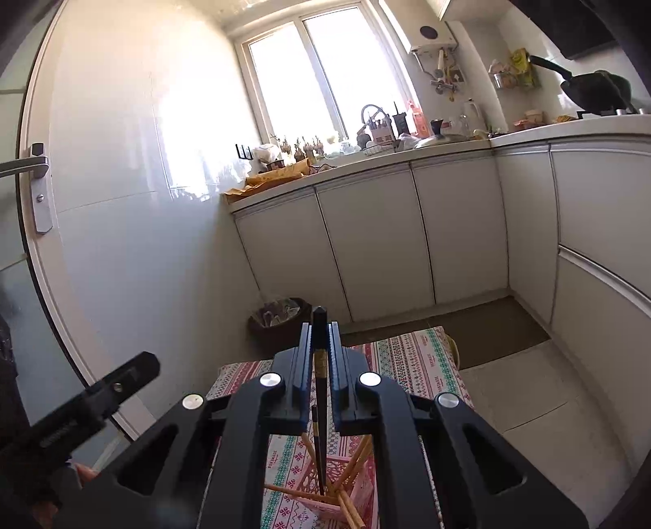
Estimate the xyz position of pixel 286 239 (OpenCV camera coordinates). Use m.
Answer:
(-0.151, -0.130, 1.086)

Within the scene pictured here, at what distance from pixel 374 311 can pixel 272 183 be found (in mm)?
733

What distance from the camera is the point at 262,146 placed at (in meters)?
1.474

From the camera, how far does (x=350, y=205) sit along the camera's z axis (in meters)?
0.991

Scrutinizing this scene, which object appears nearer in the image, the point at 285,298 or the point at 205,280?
the point at 205,280

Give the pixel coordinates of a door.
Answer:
[37, 183]

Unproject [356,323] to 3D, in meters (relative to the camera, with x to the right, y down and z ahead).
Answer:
(0.169, 0.258, 1.176)

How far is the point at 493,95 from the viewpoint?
0.866 m

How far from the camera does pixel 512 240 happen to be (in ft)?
2.840

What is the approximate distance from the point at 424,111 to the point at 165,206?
1480 mm

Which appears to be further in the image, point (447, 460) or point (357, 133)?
point (357, 133)

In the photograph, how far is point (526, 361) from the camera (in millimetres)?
638

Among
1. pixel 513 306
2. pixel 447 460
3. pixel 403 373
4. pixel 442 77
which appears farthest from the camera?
pixel 442 77

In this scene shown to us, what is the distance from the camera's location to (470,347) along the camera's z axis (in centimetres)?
84.6

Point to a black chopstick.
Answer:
(320,407)

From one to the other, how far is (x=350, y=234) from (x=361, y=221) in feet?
0.235

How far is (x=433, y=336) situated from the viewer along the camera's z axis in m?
0.547

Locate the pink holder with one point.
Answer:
[326,484]

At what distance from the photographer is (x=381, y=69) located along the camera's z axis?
4.167 feet

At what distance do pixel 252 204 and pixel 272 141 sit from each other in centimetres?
76.0
